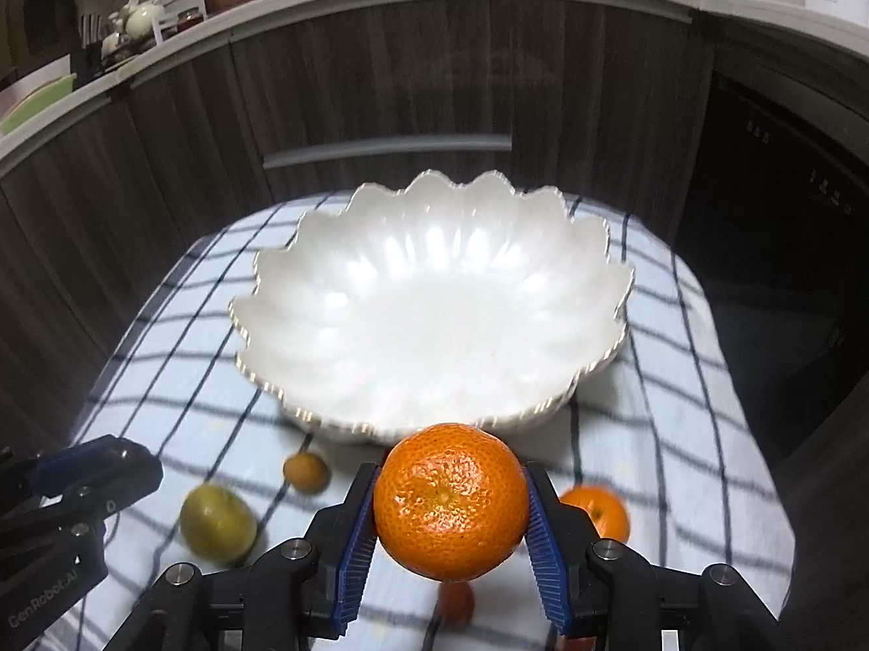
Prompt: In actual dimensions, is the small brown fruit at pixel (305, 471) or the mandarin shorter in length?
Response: The small brown fruit

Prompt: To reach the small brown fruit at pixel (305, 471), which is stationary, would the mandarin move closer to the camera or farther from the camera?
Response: Farther

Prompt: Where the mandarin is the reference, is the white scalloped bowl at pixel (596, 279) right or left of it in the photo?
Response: Right

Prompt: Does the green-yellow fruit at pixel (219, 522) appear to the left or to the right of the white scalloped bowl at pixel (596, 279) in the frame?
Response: Left

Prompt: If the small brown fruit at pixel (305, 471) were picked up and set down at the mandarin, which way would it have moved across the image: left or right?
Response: Right

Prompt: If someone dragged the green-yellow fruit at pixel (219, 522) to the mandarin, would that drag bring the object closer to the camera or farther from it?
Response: Closer

